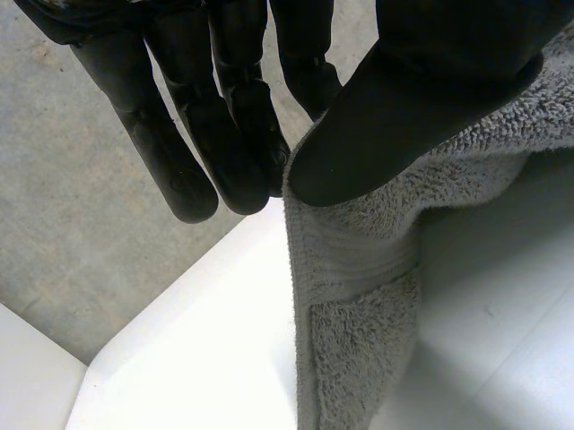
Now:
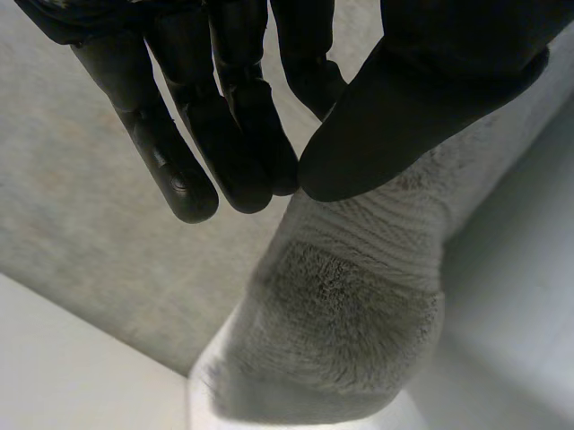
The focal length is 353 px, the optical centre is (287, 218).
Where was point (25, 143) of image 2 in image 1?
out of view
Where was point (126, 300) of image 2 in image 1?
[29, 265]
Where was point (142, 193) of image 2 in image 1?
[71, 146]
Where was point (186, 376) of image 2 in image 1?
[87, 364]
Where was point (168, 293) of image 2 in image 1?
[82, 265]
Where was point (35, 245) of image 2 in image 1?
out of view
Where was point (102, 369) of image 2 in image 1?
out of view
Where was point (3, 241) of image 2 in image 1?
out of view
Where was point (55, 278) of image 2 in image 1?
out of view
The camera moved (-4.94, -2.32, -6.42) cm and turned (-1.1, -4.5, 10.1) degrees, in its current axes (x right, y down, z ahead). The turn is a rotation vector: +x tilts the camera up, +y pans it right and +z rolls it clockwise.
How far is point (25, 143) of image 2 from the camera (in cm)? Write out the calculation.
Same point in image 1: out of view, so can't triangulate
Estimated depth: about 59.1 cm
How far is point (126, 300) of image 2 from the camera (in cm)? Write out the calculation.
Same point in image 1: (29, 265)
Lens distortion: small
Corrected for the turn = (29, 265) rotated by (1.1, 4.5, -10.1) degrees = (81, 296)
Shift in x = 81 - 126 = -45 px
Pixels from centre = 81 - 287 = -206 px
Depth = (focal length * move right - pixels from centre * move ahead) / shift = (353 * (-4.94) - (-206) * (-6.42)) / (-45) = (-1743.82 - 1322.52) / (-45) = -3066.34 / (-45) = 68.1 cm
